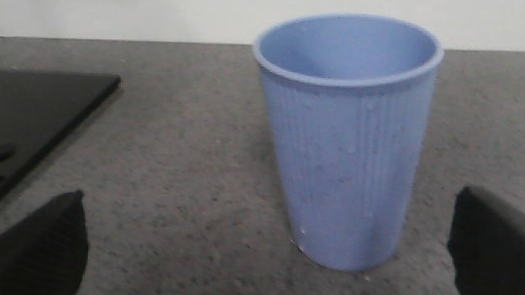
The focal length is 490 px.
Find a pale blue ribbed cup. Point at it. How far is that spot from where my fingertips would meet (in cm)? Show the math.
Where the fingertips would meet: at (278, 224), depth ≈ 11.7 cm
Pale blue ribbed cup: at (350, 191), depth ≈ 21.1 cm
Ahead = object depth − fingertip depth = 21.1 − 11.7 = 9.4 cm
Right of the fingertips ≈ 3.1 cm
Down from the fingertips ≈ 1.1 cm
Total distance = √(ahead² + right² + down²) = √(9.4² + 3.1² + 1.1²) = 10.0 cm
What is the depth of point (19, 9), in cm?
55.1
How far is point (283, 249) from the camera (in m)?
0.255
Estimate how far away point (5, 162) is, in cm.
32.7
